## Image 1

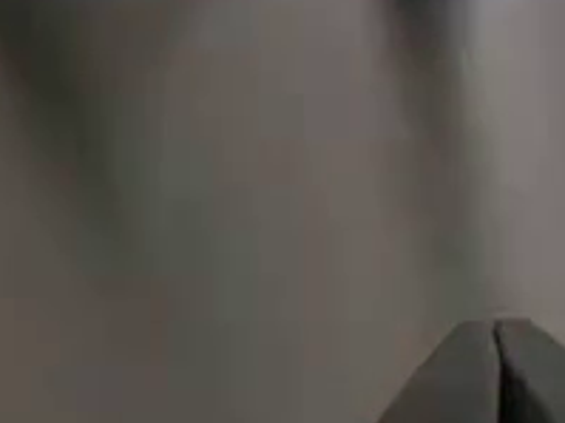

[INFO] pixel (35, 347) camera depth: 0.50 m
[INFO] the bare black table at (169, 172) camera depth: 0.55 m
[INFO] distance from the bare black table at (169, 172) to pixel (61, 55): 0.15 m
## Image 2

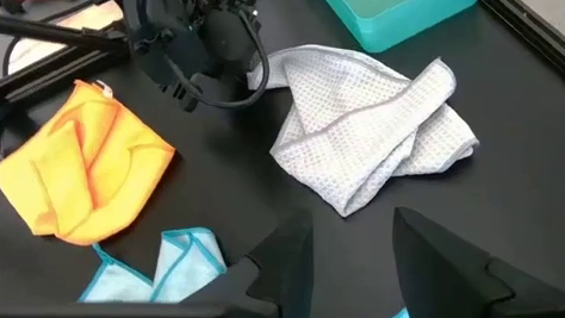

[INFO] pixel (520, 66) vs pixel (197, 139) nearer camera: pixel (520, 66)
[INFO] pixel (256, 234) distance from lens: 0.43 m
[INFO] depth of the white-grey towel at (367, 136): 0.42 m
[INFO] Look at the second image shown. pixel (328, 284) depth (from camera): 0.38 m
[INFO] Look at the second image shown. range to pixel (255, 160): 0.48 m
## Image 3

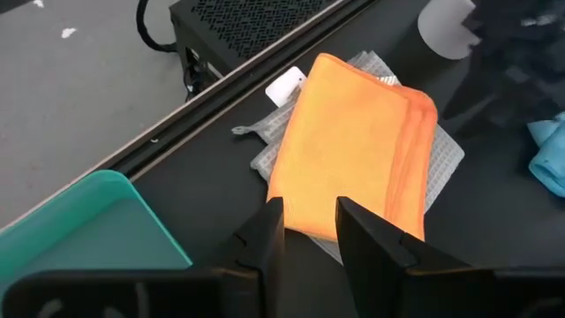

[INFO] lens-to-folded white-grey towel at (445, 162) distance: 0.34 m
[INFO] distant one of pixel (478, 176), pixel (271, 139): pixel (478, 176)
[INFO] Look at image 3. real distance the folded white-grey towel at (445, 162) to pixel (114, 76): 1.25 m
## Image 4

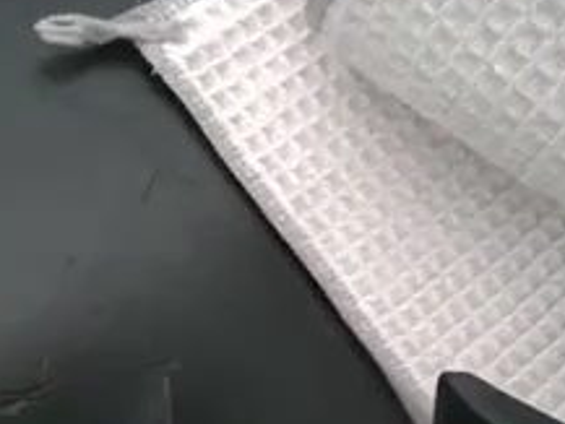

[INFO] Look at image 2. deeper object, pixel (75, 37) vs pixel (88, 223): pixel (75, 37)
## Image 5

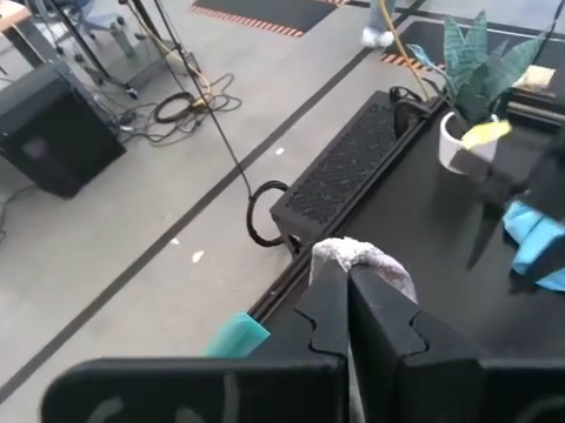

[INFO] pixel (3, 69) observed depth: 2.72 m
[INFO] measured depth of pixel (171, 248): 1.89 m
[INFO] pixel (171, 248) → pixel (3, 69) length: 1.95 m
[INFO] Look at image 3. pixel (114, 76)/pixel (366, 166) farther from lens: pixel (114, 76)
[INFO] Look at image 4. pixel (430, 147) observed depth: 0.26 m
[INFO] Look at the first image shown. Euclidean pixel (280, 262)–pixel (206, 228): 0.05 m
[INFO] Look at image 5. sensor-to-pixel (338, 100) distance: 2.28 m
